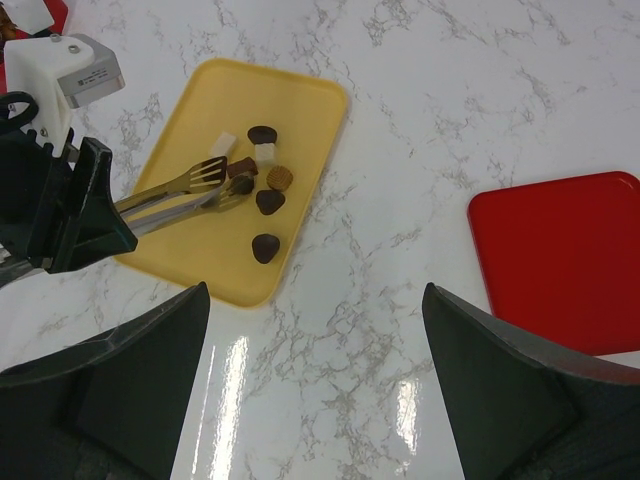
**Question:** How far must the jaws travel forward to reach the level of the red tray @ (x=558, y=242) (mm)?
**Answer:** 182mm

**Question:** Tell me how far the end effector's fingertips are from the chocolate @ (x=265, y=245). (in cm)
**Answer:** 28.7cm

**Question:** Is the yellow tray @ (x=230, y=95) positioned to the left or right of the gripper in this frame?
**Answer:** left

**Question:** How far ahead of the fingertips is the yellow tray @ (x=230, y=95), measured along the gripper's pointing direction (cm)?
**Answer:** 40.9cm

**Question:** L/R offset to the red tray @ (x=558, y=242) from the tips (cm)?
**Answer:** right: 25.7cm

